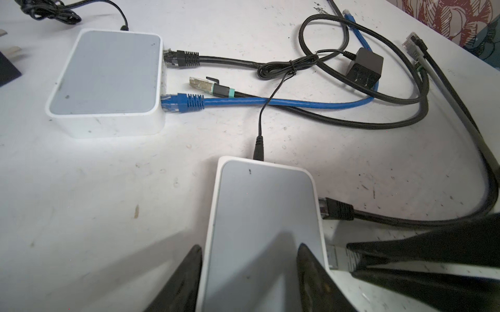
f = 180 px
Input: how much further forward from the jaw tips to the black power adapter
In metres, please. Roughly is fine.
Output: Approximately 0.18 m
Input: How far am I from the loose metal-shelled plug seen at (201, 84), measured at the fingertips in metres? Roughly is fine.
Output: Approximately 0.14 m
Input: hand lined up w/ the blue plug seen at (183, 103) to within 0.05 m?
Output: No
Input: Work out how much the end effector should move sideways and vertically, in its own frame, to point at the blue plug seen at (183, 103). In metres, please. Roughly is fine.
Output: 0.05 m left / 0.06 m up
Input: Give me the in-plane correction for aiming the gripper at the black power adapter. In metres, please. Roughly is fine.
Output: 0.15 m right / 0.07 m up
